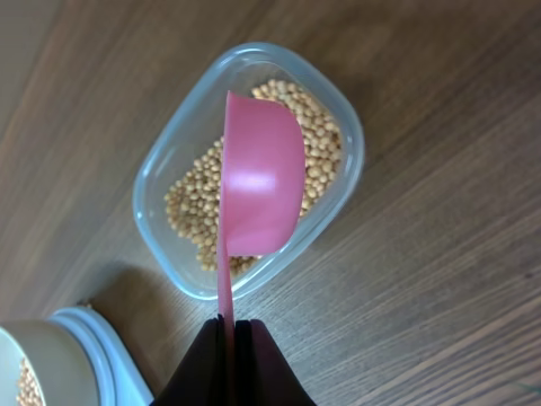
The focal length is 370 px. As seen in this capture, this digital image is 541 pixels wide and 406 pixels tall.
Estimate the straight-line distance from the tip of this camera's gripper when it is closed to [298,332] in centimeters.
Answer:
20.3

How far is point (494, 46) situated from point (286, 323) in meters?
0.227

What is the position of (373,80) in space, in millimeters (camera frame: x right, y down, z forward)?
(68, -82, 252)

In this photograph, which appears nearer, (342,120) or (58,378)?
(342,120)

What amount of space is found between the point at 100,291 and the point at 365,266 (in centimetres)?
29.1

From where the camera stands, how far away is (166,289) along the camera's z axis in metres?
0.345

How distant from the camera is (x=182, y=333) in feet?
1.111

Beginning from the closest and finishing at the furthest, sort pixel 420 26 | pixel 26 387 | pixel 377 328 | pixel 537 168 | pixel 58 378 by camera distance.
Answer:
1. pixel 537 168
2. pixel 420 26
3. pixel 377 328
4. pixel 58 378
5. pixel 26 387

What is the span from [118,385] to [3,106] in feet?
1.254

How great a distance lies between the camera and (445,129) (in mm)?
234

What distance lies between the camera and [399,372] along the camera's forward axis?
25.3 centimetres

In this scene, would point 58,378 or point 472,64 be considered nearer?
point 472,64

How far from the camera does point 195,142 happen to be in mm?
258

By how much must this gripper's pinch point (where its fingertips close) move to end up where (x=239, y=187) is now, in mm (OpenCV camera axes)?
(-2, -40, 35)

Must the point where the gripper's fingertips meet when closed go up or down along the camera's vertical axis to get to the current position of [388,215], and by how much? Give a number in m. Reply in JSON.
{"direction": "up", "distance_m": 0.026}

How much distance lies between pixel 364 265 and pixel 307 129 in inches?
4.00

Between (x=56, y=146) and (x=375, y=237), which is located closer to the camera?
(x=375, y=237)

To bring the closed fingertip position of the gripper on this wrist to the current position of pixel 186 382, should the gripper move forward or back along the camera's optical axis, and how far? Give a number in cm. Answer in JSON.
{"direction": "back", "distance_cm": 3.4}

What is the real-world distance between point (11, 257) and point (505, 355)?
22.05 inches

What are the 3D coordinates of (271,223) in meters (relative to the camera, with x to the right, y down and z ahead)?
(0.000, 0.008, 0.139)

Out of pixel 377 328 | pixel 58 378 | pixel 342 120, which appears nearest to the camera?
pixel 342 120

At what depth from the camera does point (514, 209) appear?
0.221 metres

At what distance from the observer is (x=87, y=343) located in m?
0.348

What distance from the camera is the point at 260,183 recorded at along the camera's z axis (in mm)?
132

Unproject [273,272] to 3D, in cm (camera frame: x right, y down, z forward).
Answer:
(0.1, 4.1, 21.6)

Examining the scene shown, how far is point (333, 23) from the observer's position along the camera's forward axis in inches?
10.32

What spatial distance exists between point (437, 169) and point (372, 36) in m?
0.098
